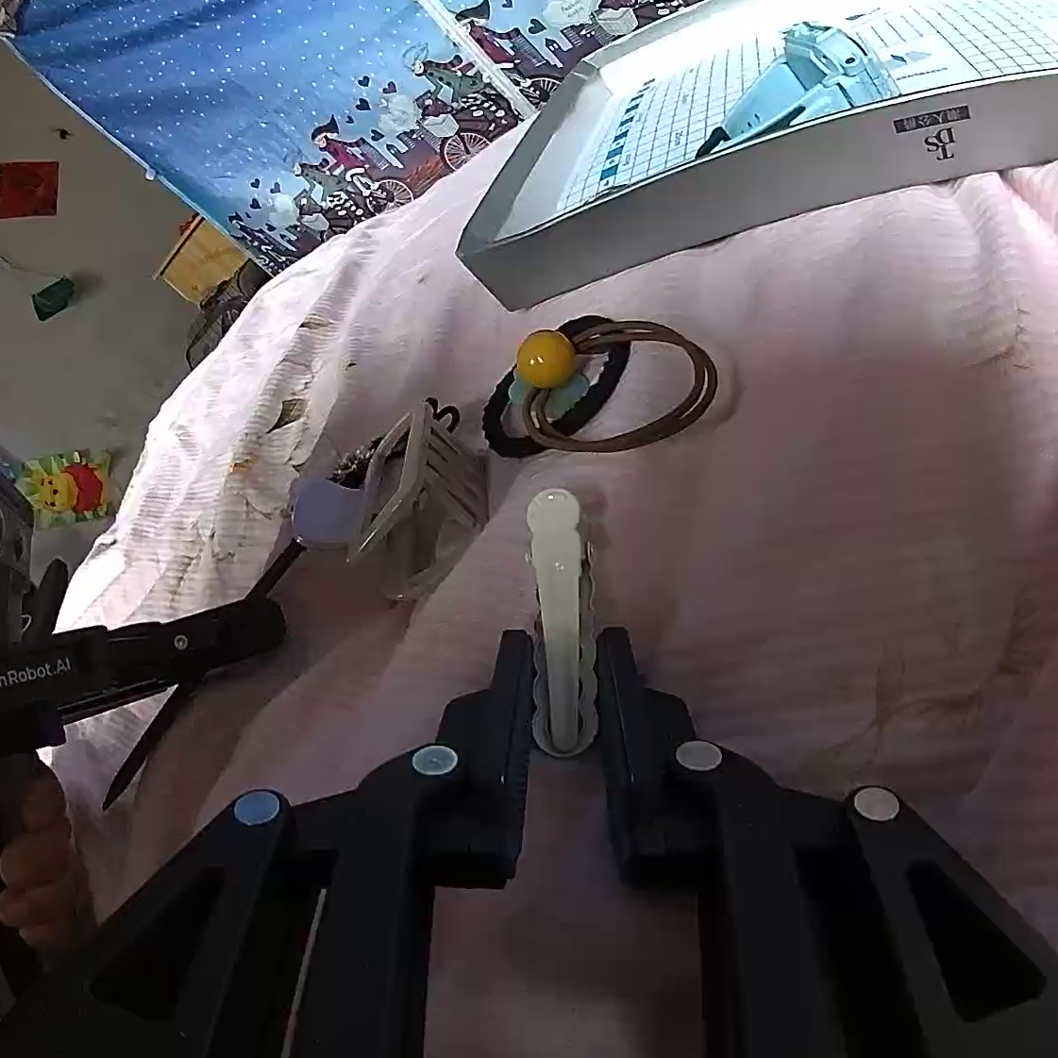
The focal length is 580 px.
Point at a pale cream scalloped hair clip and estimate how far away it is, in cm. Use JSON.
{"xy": [562, 580], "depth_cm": 12.9}
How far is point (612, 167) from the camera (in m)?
0.25
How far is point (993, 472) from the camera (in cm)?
9.0
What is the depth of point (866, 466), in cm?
11.0
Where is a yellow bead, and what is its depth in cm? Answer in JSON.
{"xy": [546, 360], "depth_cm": 17.5}
